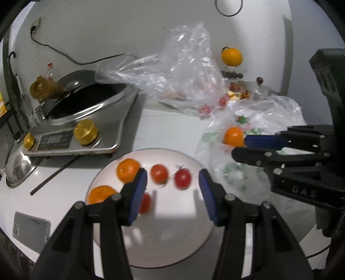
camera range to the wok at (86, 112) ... 24 centimetres.
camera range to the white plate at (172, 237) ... 12 centimetres.
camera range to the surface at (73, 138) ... 19 centimetres.
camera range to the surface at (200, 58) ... 31 centimetres.
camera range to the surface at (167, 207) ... 16 centimetres.
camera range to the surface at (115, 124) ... 20 centimetres.
